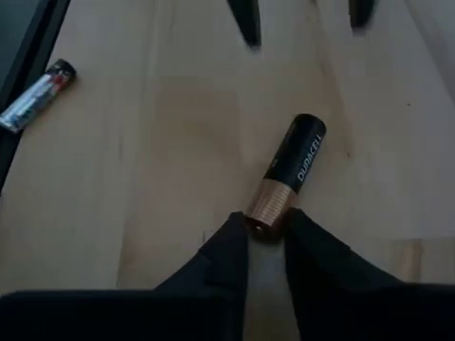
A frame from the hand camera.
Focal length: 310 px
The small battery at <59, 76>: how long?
1.6 inches

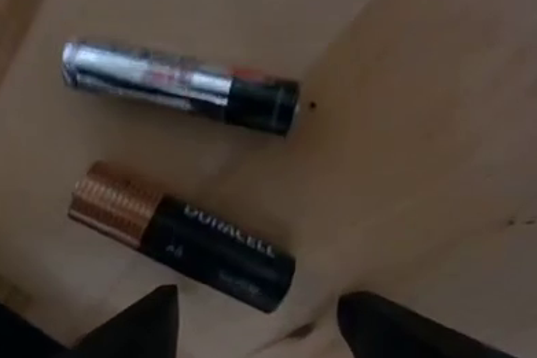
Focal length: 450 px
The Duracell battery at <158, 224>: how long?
1.8 inches

